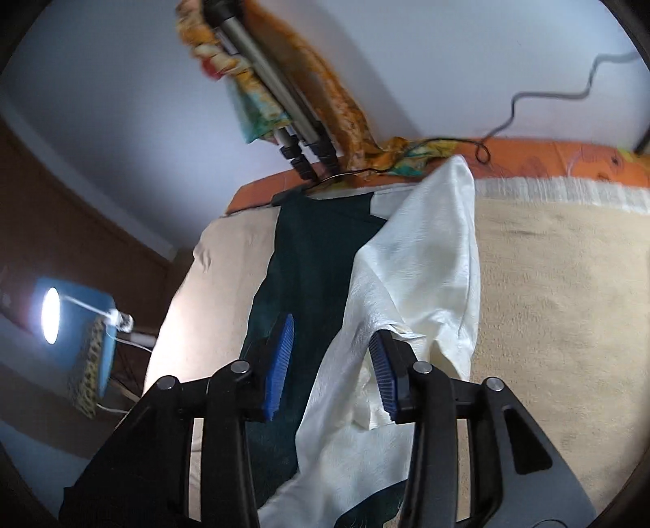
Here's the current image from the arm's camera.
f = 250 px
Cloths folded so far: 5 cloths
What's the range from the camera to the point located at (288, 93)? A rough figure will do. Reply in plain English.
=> Around 24 centimetres.
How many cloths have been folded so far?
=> So far, 5 cloths have been folded.
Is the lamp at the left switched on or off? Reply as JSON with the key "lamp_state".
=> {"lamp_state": "on"}
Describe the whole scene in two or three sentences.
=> Two black gripper arms with blue ridged pads reach over a beige surface where a shiny white cloth lies partly over a dark green one. Behind them are an orange patterned fabric, a black and grey pole-like object and a dark cable against a pale wall. A glowing lamp stands on a blue surface at the left.
